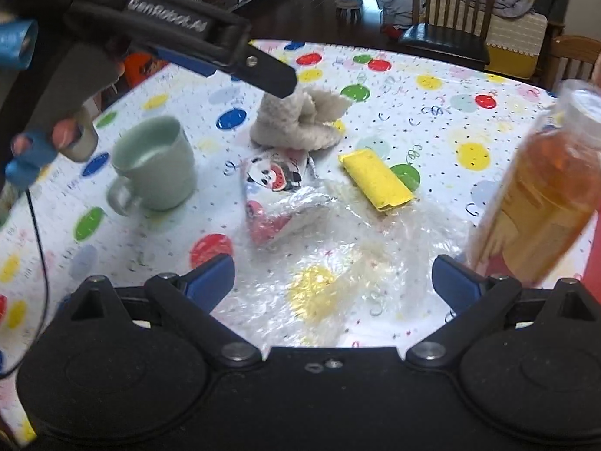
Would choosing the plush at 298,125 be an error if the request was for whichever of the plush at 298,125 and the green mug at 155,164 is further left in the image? yes
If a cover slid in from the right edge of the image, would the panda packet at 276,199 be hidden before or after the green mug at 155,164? before
